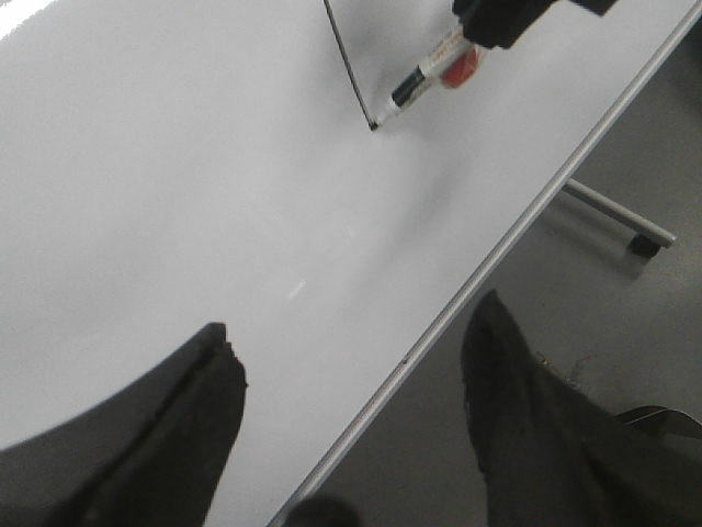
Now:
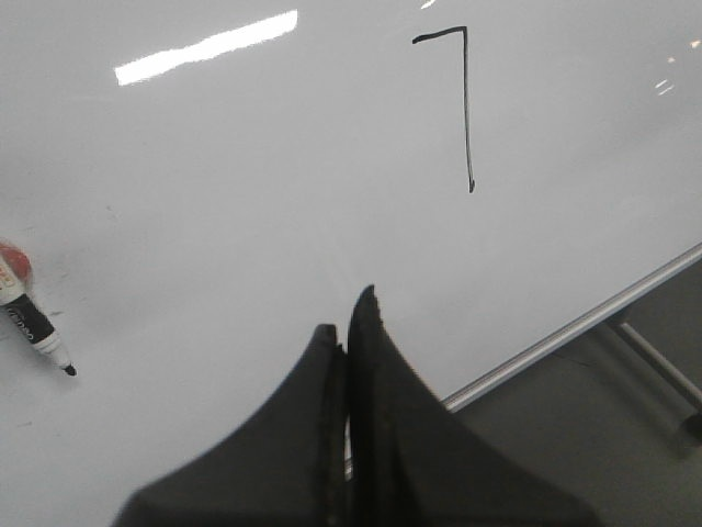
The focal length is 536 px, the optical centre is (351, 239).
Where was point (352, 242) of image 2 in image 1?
[265, 246]
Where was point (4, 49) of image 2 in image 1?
out of view
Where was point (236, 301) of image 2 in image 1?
[160, 357]
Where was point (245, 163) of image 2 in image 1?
[108, 213]
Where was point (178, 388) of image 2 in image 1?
hidden
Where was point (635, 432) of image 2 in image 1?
[587, 271]
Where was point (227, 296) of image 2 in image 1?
[148, 357]
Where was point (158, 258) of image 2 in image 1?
[51, 353]
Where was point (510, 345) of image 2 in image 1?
[458, 277]
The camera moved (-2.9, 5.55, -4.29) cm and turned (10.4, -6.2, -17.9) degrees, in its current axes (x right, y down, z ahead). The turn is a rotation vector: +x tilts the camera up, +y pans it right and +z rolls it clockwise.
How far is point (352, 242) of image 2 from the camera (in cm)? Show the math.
In image 1: (265, 246)
Lens distortion: small
Corrected for the turn = (265, 246) rotated by (-10.4, 6.2, 17.9) degrees = (309, 324)
Parallax in y = 324 - 242 = 82 px
Pixels from centre = 324 - 239 = 85 px
Depth = (focal length * move down - pixels from centre * move ahead) / parallax = (536 * 5.55 - 85 * (-4.29)) / 82 = (2974.8 - (-364.65)) / 82 = 3339.45 / 82 = 40.7 cm
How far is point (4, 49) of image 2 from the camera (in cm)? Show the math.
In image 1: out of view, so can't triangulate
Depth ~ 29.0 cm
